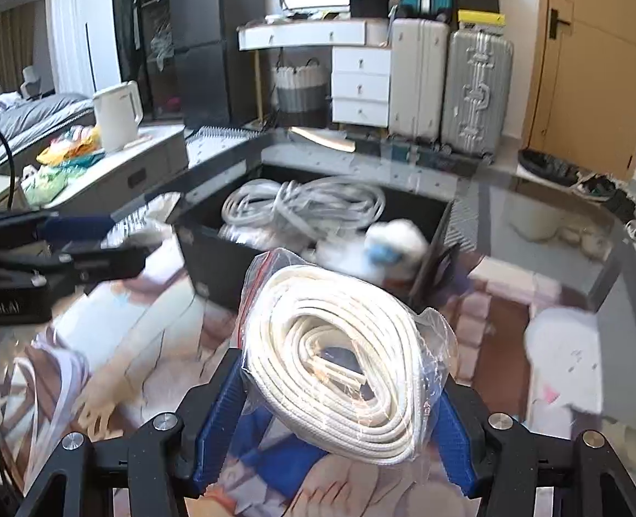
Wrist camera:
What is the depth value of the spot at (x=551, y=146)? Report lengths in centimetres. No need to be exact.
182cm
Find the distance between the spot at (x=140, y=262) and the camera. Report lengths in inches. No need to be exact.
7in
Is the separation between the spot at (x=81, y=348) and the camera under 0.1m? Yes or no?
no
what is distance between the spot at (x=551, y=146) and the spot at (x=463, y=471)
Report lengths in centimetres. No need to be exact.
250cm
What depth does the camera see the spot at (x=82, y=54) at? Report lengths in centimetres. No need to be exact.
222cm
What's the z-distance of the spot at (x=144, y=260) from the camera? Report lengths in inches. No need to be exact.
7in
